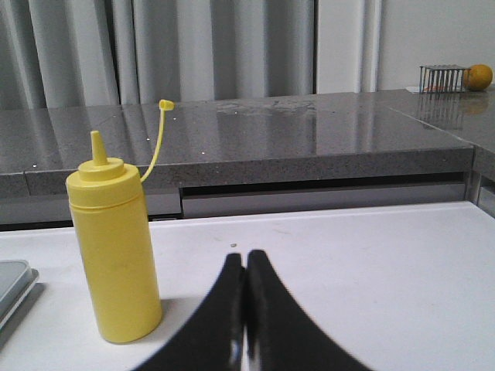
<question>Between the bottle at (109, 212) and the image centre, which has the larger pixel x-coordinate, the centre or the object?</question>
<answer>The centre.</answer>
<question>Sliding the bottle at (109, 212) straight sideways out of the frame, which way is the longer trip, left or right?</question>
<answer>Right.</answer>
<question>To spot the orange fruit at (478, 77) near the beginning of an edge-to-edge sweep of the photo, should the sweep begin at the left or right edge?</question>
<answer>Right.</answer>
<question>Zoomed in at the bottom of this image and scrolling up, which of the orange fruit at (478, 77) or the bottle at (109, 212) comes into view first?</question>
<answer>The bottle.</answer>
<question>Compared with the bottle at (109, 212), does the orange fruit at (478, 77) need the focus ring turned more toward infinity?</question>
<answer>Yes.</answer>
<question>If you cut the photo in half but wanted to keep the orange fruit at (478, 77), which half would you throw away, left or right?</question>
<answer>Left.</answer>
